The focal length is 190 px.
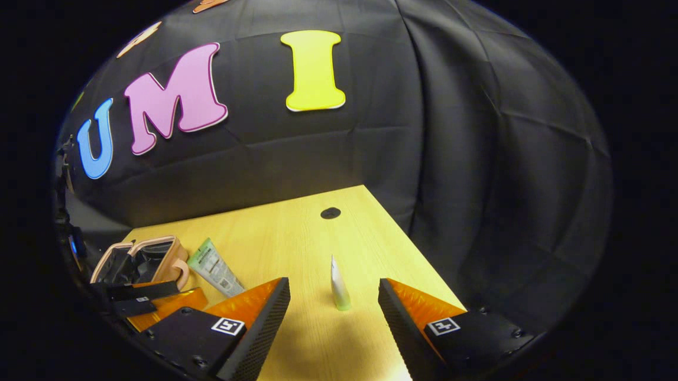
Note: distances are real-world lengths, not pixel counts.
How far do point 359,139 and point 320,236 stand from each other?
341mm

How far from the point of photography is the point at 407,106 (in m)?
0.537

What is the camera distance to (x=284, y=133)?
47.9 centimetres

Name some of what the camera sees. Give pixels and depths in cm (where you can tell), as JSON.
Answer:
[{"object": "large tube", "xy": [215, 267], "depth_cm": 19.9}, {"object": "suitcase", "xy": [139, 260]}]

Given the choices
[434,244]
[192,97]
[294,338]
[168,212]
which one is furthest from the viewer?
[434,244]

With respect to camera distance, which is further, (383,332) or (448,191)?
(448,191)

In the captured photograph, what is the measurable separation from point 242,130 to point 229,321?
0.498 m

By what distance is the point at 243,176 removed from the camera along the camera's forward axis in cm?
50.9

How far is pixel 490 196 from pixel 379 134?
0.437 m

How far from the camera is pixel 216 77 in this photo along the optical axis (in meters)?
0.324

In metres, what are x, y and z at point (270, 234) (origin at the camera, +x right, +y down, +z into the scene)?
(-0.172, 0.124, 0.442)

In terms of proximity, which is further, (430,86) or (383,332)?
(430,86)

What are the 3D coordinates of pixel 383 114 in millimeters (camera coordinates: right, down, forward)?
(139, -266, 533)

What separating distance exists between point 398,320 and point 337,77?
572mm

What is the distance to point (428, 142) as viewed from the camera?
592mm

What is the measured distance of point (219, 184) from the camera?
1.624ft

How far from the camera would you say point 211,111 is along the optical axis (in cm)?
36.9

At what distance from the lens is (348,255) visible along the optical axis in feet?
1.142
